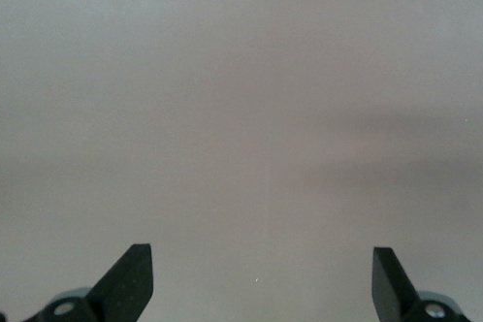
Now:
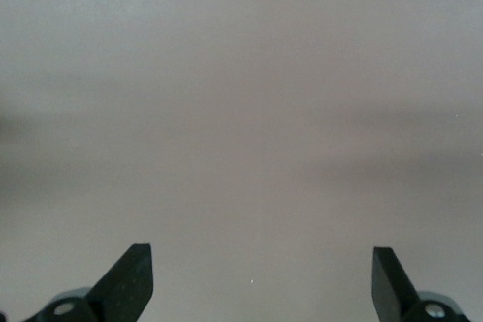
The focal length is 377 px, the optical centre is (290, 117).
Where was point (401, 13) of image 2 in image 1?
[414, 15]
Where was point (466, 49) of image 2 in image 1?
[478, 54]
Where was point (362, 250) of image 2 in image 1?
[364, 250]
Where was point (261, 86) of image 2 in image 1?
[272, 85]
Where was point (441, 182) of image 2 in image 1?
[449, 186]
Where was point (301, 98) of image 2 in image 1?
[312, 98]
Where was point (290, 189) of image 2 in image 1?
[298, 188]
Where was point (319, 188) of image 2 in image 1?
[327, 188]
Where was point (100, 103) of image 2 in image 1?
[111, 97]
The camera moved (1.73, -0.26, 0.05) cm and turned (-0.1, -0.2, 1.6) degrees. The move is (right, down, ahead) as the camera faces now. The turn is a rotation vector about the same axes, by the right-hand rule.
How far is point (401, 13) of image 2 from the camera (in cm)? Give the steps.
In image 1: (414, 15)
Lens distortion: small
With the camera's turn undone = (414, 15) rotated by (0.1, 0.2, -1.6) degrees = (413, 11)
Shift in x = 413 - 401 = 12 px
Pixels from centre = 413 - 290 = 123 px
Depth = (focal length * move right - pixels from centre * move ahead) / shift = (377 * 1.73 - 123 * 0.05) / 12 = (652.21 - 6.15) / 12 = 646.06 / 12 = 53.8 cm
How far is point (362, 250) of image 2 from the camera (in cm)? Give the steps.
In image 1: (364, 250)
Lens distortion: small
With the camera's turn undone = (364, 250) rotated by (0.1, 0.2, -1.6) degrees = (369, 247)
Shift in x = 369 - 362 = 7 px, too small to triangulate
Estimated depth ~ 62.2 cm
